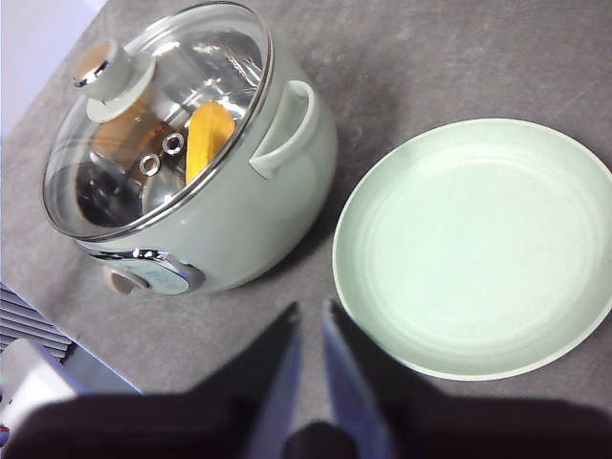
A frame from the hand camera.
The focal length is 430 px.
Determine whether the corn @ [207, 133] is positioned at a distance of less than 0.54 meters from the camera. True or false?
True
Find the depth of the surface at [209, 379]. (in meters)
Around 0.09 meters.
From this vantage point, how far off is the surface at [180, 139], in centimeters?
About 42 centimeters.
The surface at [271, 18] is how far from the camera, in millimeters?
Looks like 601 millimeters.
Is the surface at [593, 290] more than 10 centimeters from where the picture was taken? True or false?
True
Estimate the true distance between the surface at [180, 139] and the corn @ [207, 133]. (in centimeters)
Around 5 centimeters, point to point.
